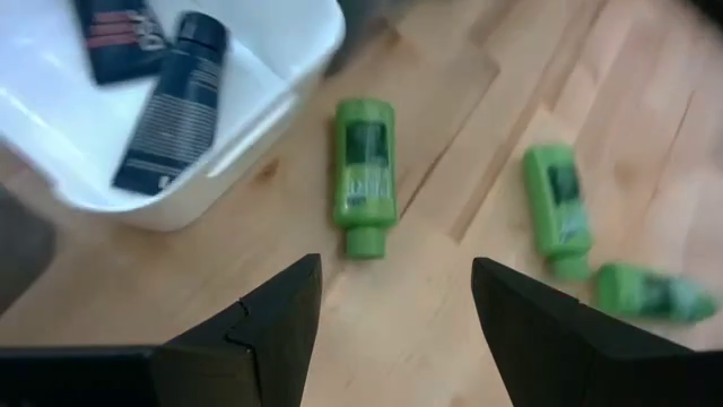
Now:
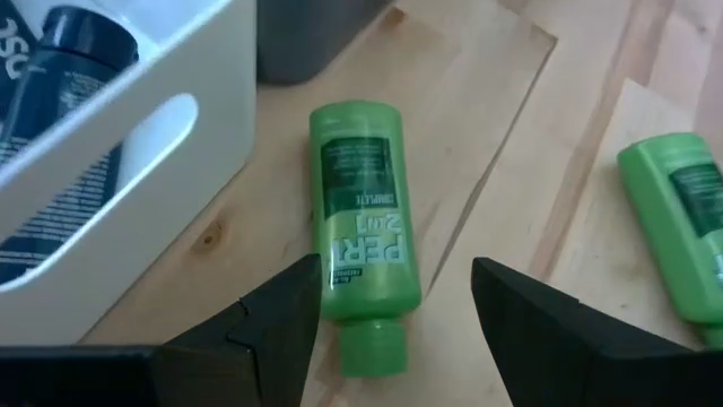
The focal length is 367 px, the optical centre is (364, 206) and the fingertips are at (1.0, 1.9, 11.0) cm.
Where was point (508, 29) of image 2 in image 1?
[470, 58]
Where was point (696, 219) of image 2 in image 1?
[557, 198]
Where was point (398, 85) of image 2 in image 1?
[392, 87]
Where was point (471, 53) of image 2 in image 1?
[442, 72]
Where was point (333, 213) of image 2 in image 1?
[351, 164]
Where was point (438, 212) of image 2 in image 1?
[409, 173]
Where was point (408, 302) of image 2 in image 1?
[388, 221]
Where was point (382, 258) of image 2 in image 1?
[377, 194]
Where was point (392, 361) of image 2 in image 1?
[377, 251]
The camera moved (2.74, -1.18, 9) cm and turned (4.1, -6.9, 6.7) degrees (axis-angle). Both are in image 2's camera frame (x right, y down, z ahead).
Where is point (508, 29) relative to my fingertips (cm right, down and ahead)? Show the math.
Same point in image 1: (470, 58)
Lens distortion: small
With the camera's turn undone = (470, 58) rotated by (-4.1, 6.9, -6.7) degrees = (499, 69)
Disparity in y = 69 − 29 = 40 px
Pixels from centre = 69 − 206 = -137 px
Depth = (focal length × move down − pixels from centre × move ahead) / disparity = (367 × (-1.18) − (-137) × 9) / 40 = (-433.06 − (-1233)) / 40 = 799.94 / 40 = 20.0 cm
Right of the camera = (x − centre x) × depth / focal length = (508 − 364) × 20.0 / 367 = 7.8 cm
Down from the camera = (y − centre y) × depth / focal length = (29 − 206) × 20.0 / 367 = -9.6 cm
Offset = (right, down, depth) − fingertips = (7.8, -9.6, 20.0) − (1.0, 1.9, 11.0) = (6.8, -11.5, 9.0) cm
Would closing now pinch that exact spot? no
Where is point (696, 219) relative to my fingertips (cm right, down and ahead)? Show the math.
Same point in image 1: (557, 198)
Lens distortion: small
With the camera's turn undone = (557, 198) rotated by (-4.1, 6.9, -6.7) degrees = (616, 198)
Disparity in x = 616 − 696 = -80 px
Pixels from centre = 616 − 364 = 252 px
Depth = (focal length × move right − pixels from centre × move ahead) / disparity = (367 × 2.74 − 252 × 9) / (-80) = (1005.58 − 2268) / (-80) = -1262.42 / (-80) = 15.8 cm
Right of the camera ≈ 14.5 cm
Down from the camera ≈ 0.6 cm
Offset = (right, down, depth) − fingertips = (14.5, 0.6, 15.8) − (1.0, 1.9, 11.0) = (13.5, -1.3, 4.8) cm
Would closing now pinch that exact spot? no
